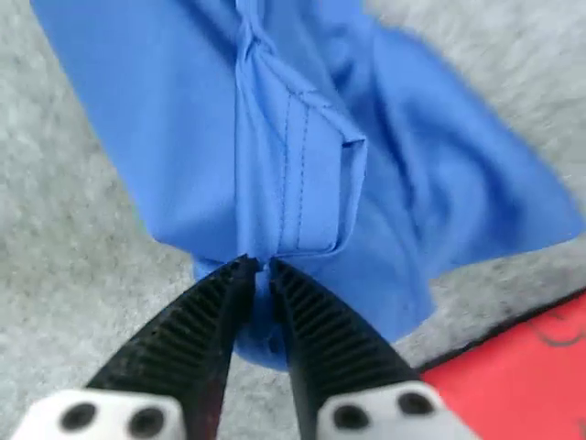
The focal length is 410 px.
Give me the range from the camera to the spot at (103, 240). 20.7 cm
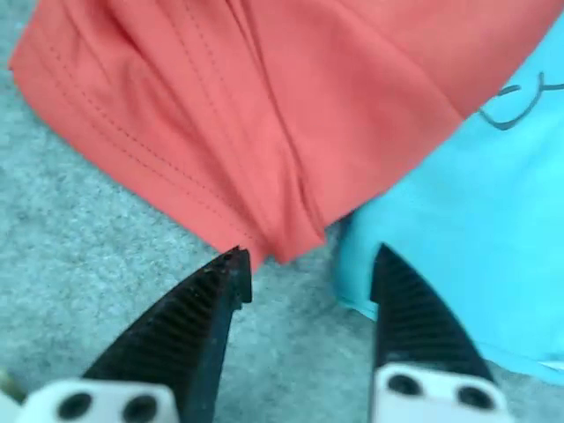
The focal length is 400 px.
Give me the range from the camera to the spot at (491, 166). 16.3 cm
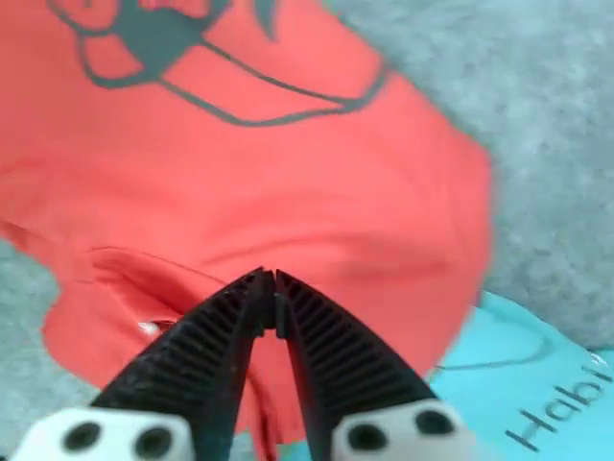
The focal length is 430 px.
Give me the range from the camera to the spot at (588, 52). 16.2 cm
